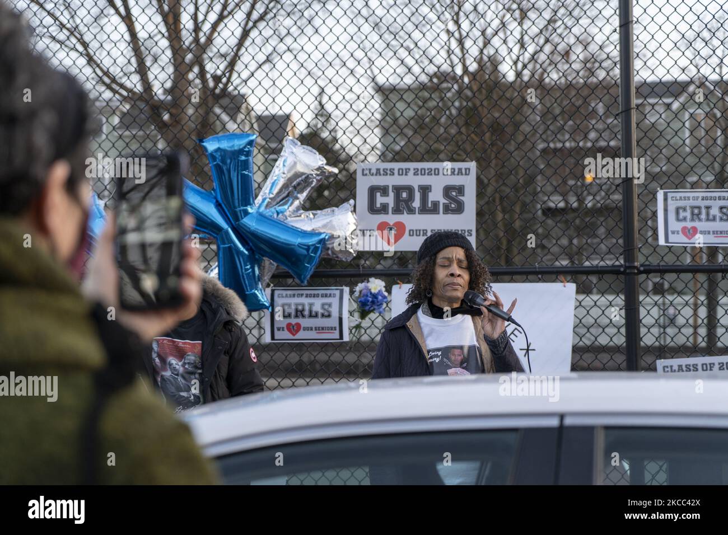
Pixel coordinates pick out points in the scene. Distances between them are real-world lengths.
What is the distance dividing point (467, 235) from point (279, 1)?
2.07 metres

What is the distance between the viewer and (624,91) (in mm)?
4109

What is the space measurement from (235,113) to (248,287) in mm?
1545

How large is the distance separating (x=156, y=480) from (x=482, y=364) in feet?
9.70

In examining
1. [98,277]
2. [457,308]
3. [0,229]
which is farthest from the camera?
[457,308]

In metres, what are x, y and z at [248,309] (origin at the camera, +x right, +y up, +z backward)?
(-0.70, -0.25, -4.14)

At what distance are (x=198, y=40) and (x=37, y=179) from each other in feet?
14.0

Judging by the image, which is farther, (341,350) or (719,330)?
(719,330)

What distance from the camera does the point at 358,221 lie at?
14.1ft

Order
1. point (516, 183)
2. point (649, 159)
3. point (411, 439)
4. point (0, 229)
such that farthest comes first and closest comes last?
point (649, 159), point (516, 183), point (411, 439), point (0, 229)

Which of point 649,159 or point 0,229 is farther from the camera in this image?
point 649,159

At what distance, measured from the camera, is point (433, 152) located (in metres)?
5.83

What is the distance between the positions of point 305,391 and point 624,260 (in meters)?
2.92

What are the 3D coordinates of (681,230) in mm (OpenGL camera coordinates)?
(1958, 230, -4211)

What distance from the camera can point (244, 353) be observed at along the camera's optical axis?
3564mm

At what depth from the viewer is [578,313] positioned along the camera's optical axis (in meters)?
9.24

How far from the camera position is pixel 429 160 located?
19.0 feet

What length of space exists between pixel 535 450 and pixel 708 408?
0.39 metres

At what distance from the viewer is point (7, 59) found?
0.77 meters

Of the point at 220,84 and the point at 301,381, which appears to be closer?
the point at 220,84

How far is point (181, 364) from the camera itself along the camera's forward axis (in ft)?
11.5

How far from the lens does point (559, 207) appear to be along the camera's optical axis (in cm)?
522

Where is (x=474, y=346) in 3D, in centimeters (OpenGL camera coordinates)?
(58, -42, -361)
